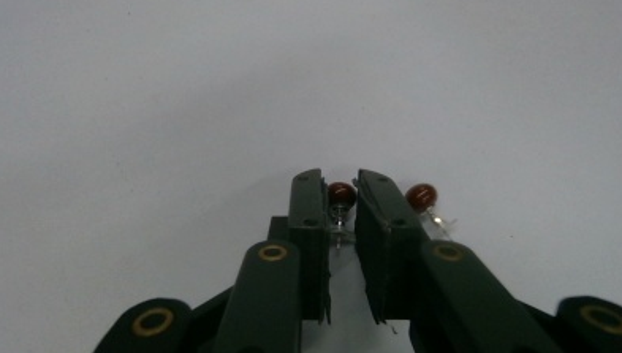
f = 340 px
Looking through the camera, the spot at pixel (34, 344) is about 0.10 meters away.
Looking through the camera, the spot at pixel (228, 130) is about 0.13 meters away.
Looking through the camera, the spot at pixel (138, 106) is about 0.14 meters away.
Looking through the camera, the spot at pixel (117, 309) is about 0.10 meters away.
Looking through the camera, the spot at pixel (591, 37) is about 0.16 meters away.
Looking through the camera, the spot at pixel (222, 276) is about 0.11 meters away.
